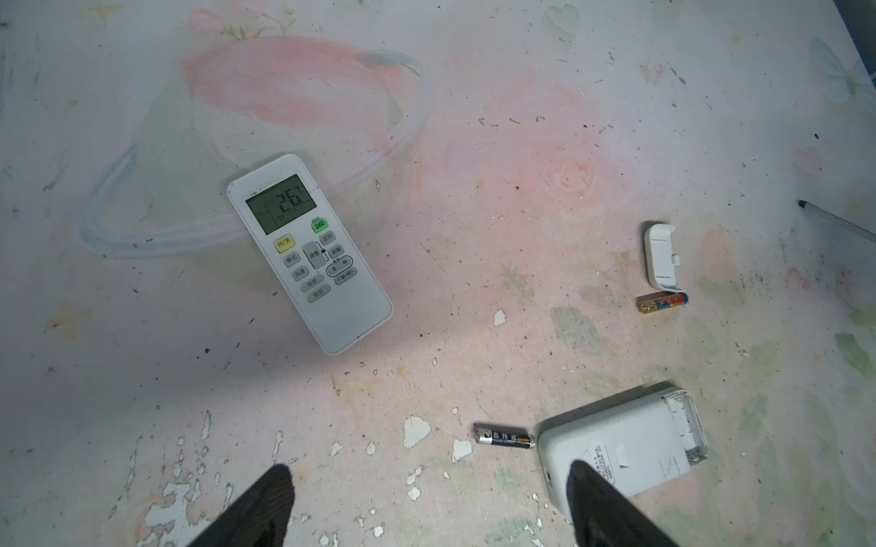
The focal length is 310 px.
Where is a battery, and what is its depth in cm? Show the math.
Pixel: (491, 436)
Edges: (476, 434), (534, 441)
Span in pixels = √((534 - 476)² + (441 - 434)²) = 58 px
True span ≈ 4.3 cm
Distance from the camera = focal length · true span / span in pixels = 310 · 4.3 / 58 = 23.0 cm
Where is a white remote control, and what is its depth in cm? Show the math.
Pixel: (342, 302)
Edges: (257, 168), (363, 336)
Span in pixels = √((363 - 257)² + (336 - 168)²) = 199 px
True span ≈ 13.2 cm
Distance from the camera = focal length · true span / span in pixels = 310 · 13.2 / 199 = 20.6 cm
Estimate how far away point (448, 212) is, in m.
0.249
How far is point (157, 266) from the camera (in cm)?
20.8
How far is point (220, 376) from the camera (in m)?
0.203
